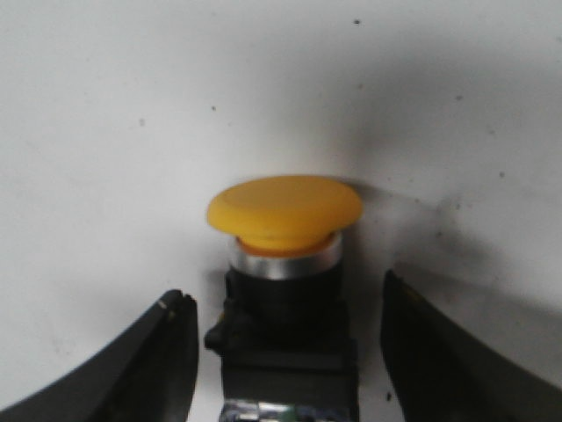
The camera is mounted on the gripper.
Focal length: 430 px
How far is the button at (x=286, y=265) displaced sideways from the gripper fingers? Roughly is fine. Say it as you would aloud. left by one millimetre
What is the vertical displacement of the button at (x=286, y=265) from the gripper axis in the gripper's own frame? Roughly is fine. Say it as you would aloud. up by twenty-two millimetres
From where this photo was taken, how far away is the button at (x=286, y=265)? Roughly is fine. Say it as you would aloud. one hundred millimetres
